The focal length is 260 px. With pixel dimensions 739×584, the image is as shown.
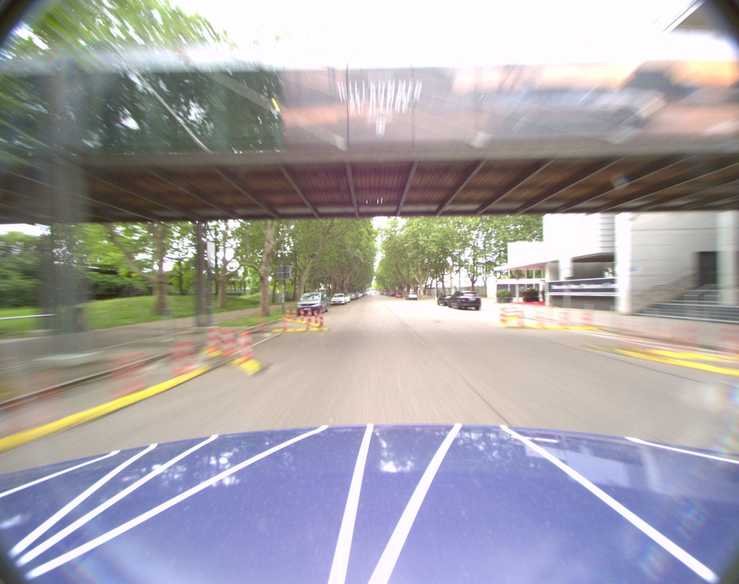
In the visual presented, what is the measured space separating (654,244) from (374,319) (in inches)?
679

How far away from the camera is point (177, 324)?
599 inches

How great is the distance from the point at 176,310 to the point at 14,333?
10.0 m

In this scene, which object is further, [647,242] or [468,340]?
[647,242]

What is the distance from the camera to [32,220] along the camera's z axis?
10.7 meters

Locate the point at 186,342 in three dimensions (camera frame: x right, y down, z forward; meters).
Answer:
(-7.11, 1.81, 10.00)

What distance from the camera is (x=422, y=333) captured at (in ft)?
33.3

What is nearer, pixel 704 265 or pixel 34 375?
pixel 34 375

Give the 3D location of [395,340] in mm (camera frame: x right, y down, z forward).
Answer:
(836, 1536, 8794)

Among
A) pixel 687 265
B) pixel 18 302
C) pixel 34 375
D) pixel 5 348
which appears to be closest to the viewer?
pixel 34 375

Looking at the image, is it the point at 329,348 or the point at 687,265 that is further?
the point at 687,265

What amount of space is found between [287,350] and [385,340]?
10.4 ft

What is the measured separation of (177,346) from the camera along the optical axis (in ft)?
30.6

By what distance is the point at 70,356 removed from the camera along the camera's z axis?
20.1ft

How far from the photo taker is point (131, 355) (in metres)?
7.97

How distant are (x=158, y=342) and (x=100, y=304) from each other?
17.6 m

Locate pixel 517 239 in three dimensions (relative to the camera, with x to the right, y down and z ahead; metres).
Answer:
(28.58, -10.86, 50.57)

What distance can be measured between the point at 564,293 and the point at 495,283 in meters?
29.0

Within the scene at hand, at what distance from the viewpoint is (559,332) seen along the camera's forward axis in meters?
10.9

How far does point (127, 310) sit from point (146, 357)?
16.8 metres

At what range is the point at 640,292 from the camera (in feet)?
50.8

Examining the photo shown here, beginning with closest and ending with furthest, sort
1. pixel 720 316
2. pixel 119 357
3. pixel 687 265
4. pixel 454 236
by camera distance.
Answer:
pixel 119 357
pixel 720 316
pixel 687 265
pixel 454 236

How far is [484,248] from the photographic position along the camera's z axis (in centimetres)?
5346
